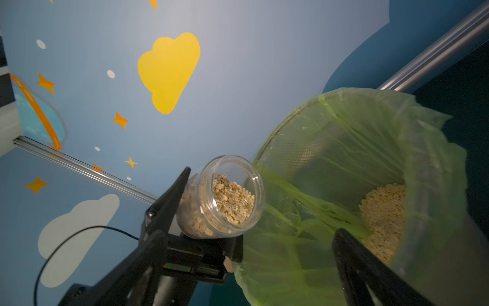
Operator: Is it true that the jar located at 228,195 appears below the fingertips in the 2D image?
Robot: No.
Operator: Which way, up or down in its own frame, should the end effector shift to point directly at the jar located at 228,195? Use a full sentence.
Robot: For pointing at the jar located at 228,195, the required vertical shift in the end effector's frame is down.
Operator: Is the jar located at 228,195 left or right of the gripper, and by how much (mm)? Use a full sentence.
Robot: The lateral offset of the jar located at 228,195 from the gripper fingertips is 20 millimetres left.
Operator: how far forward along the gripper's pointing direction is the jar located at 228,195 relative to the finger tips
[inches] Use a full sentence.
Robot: The jar located at 228,195 lies ahead of the gripper tips, along the gripper axis, by 3.3 inches.
